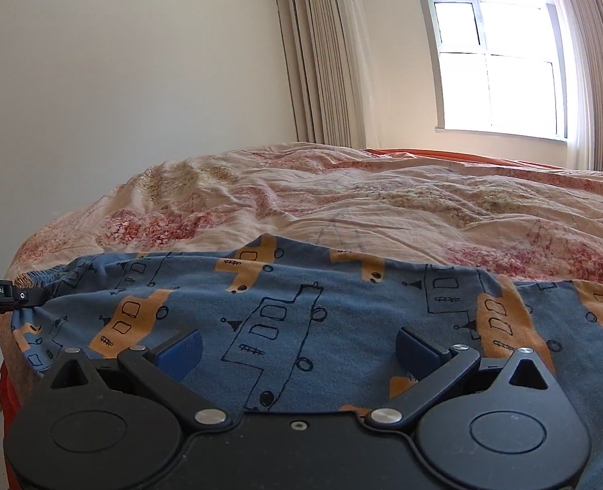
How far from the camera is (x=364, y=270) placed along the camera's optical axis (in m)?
0.214

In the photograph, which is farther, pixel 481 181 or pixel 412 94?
pixel 412 94

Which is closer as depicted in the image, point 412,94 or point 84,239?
point 84,239

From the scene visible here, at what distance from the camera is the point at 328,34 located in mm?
2213

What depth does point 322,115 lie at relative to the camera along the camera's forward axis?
2.585m

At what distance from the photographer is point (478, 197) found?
1.155 feet

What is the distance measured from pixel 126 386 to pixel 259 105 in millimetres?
2513

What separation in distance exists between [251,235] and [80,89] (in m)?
1.441

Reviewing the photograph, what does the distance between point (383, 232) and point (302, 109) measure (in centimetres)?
269.7

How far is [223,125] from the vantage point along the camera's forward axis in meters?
1.960

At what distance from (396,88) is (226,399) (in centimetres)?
277.5

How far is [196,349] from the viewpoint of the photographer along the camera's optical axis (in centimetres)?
11.9

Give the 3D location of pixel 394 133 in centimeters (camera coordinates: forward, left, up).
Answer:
(248.7, -83.6, 100.7)

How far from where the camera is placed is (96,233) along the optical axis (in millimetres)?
387

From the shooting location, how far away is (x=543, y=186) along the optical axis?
36.6 centimetres

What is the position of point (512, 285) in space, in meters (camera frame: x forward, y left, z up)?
(0.163, -0.141, -0.025)

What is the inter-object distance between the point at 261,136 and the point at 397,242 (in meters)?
2.295

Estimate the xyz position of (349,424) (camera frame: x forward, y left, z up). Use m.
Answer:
(0.053, -0.010, -0.036)

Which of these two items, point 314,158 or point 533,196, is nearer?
point 533,196

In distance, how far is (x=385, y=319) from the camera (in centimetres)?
16.7

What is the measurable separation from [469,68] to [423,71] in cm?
83.4

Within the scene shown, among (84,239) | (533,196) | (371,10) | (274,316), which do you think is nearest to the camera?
(274,316)

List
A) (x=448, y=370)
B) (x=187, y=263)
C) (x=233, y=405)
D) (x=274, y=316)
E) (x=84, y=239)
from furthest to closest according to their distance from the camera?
(x=84, y=239) > (x=187, y=263) > (x=274, y=316) > (x=233, y=405) > (x=448, y=370)
